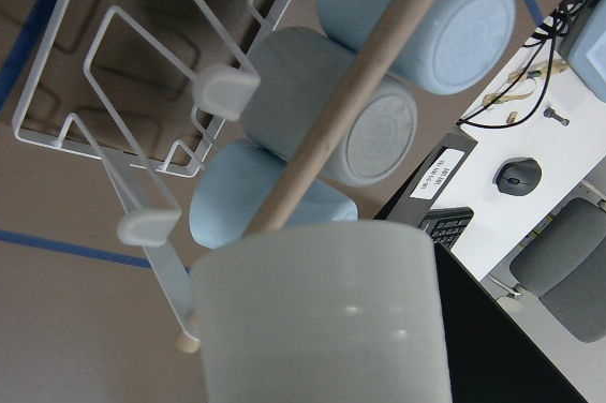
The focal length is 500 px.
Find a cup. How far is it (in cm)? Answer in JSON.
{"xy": [324, 356], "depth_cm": 10.9}
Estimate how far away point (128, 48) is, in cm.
31.7
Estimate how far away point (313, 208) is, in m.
0.27
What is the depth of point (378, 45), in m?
0.19
